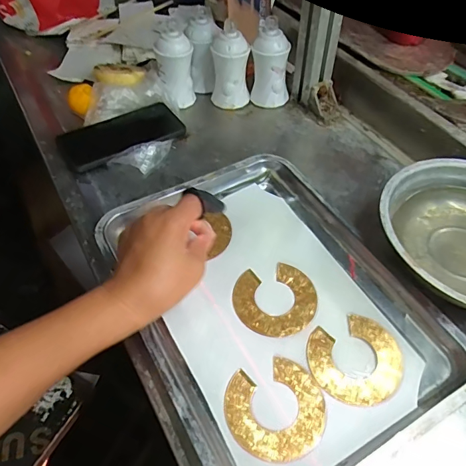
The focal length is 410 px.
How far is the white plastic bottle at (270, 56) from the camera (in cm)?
60.0
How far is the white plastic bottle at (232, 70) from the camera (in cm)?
59.9
